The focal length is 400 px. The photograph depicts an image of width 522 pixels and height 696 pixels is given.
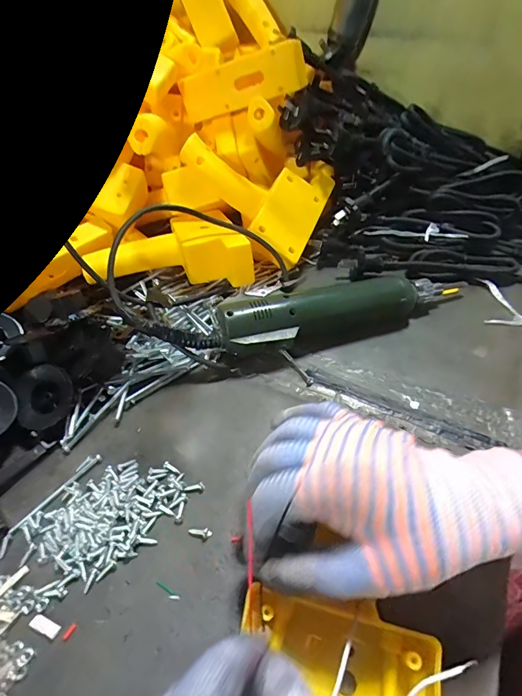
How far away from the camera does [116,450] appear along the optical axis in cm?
30.7

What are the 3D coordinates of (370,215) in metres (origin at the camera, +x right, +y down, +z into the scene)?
(0.127, -0.154, 0.469)

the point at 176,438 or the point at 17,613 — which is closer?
the point at 17,613

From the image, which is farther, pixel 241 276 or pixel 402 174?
pixel 402 174

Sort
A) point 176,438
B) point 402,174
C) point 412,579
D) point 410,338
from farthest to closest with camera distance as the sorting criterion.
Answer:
point 402,174, point 410,338, point 176,438, point 412,579

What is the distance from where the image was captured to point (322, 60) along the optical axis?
1.577ft

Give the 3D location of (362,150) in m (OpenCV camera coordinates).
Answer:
(0.115, -0.223, 0.456)

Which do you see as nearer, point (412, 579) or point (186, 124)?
point (412, 579)

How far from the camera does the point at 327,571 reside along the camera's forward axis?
0.630 ft

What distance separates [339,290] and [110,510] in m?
0.25

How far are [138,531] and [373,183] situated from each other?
1.387 feet

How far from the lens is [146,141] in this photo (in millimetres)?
390

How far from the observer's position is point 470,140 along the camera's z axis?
0.50 meters

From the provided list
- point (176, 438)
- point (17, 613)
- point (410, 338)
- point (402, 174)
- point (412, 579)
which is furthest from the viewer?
point (402, 174)

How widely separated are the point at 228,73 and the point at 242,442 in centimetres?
37.2

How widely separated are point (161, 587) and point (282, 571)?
89mm

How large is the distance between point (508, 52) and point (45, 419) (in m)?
0.60

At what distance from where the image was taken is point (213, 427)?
1.037 ft

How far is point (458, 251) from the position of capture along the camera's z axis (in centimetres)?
43.9

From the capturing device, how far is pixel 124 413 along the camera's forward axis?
1.079ft

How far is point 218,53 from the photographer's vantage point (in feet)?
1.55

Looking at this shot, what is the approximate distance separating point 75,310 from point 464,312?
1.221 ft

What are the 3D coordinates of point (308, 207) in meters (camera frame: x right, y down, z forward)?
(0.051, -0.152, 0.435)
